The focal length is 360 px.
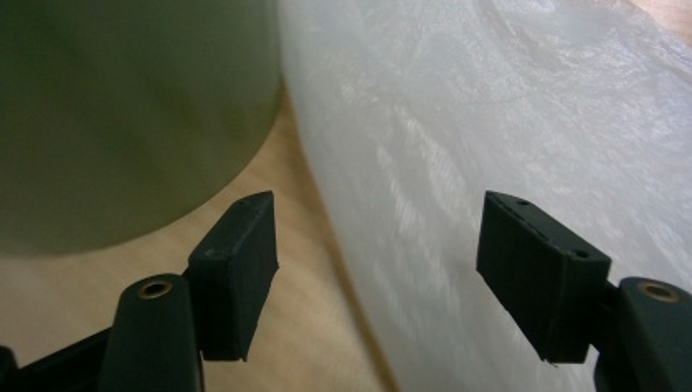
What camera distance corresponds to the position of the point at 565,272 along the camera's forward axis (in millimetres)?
68

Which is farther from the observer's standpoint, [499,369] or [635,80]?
[635,80]

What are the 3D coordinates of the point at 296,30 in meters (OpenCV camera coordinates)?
(-0.027, -0.090, 0.196)

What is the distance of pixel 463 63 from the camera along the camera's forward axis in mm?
189

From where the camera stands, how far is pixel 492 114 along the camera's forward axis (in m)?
0.166

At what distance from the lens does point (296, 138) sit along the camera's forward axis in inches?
6.36

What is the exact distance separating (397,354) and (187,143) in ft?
0.322

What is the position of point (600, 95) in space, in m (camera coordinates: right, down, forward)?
(0.126, -0.050, 0.177)

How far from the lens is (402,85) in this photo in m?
0.177

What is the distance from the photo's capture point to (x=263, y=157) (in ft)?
0.511

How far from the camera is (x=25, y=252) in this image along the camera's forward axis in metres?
0.128

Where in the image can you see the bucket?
[121, 114]

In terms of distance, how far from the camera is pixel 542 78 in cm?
18.3

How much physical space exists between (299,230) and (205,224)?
36mm

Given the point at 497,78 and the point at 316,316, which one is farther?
the point at 497,78

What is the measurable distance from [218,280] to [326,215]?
3.01 inches

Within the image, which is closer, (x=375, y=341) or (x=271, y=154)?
(x=375, y=341)

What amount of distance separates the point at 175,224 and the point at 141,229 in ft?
0.039
